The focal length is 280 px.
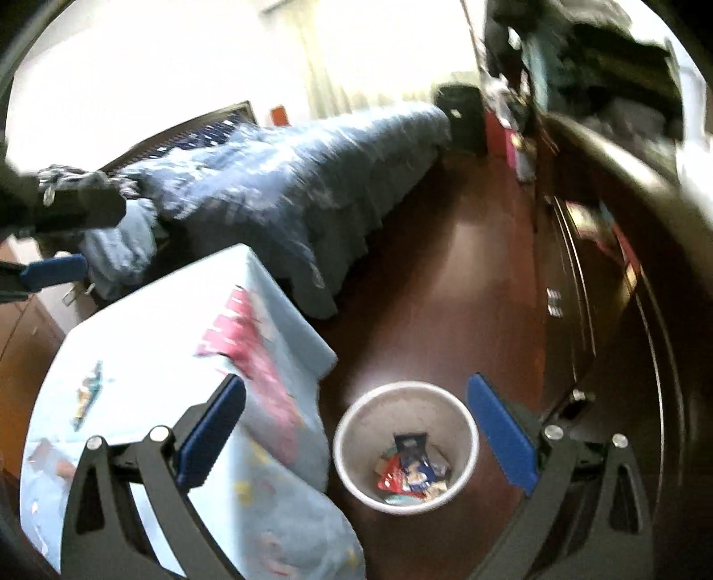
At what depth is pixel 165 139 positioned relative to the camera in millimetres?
1671

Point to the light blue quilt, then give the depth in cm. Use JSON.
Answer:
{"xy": [156, 338], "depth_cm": 27.5}

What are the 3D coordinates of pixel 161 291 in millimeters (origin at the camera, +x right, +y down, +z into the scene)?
(-328, -10, 374)

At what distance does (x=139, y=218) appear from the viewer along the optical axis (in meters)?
0.70

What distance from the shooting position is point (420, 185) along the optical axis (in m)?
1.75

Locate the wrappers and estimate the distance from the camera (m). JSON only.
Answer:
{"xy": [411, 468], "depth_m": 0.469}

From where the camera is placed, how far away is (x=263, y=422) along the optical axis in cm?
24.2

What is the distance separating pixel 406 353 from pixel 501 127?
2.29 metres

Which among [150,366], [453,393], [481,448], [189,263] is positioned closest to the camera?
[150,366]

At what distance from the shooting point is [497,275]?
0.95m

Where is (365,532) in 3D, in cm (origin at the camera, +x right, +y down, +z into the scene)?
(1.6, 50.7, 42.8)

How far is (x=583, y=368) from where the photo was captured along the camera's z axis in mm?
303

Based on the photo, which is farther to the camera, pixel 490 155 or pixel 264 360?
pixel 490 155

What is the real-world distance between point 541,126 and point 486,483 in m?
1.18

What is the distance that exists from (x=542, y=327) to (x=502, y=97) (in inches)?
73.86

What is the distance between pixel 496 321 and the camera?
79.2 centimetres

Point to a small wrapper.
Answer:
(87, 394)

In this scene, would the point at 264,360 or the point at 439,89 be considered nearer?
the point at 264,360

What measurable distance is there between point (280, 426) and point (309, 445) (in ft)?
0.32

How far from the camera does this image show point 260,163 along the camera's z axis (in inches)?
25.24
